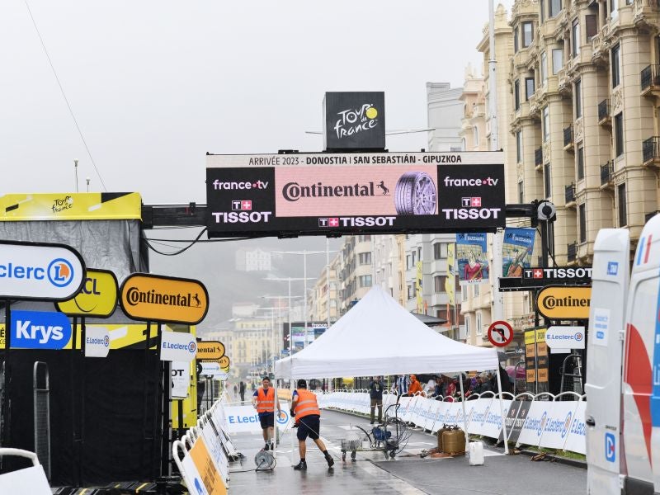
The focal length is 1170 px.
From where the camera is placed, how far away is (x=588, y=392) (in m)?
8.90

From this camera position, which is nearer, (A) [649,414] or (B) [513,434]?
(A) [649,414]

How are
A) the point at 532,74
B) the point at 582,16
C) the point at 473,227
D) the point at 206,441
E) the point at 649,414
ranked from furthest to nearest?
1. the point at 532,74
2. the point at 582,16
3. the point at 473,227
4. the point at 206,441
5. the point at 649,414

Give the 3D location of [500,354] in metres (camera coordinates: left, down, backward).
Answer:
(-8.40, 5.27, -57.62)

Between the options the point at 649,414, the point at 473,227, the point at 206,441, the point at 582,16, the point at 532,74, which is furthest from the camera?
the point at 532,74

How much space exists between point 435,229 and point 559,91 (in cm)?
3576

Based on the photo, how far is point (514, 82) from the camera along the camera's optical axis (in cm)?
6500

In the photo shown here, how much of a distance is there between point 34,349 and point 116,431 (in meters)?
1.67

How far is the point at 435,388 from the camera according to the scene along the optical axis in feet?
140

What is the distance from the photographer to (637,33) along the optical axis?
4638 cm

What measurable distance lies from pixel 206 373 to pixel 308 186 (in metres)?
23.1

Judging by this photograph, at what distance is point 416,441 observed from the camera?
29631mm

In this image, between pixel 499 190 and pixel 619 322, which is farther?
pixel 499 190

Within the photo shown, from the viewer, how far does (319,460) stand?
24.6 metres

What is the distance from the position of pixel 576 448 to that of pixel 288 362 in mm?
5947

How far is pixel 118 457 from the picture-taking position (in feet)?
52.2

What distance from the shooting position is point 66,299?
31.7 feet

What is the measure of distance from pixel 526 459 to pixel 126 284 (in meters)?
11.1

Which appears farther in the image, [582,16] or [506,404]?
[582,16]

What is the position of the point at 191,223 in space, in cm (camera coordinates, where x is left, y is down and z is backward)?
(266, -47, -2258)

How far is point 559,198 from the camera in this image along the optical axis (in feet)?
189

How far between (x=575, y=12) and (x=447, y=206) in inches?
1313

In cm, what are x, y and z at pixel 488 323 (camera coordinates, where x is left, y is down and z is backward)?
(-1007, 484, -7413)
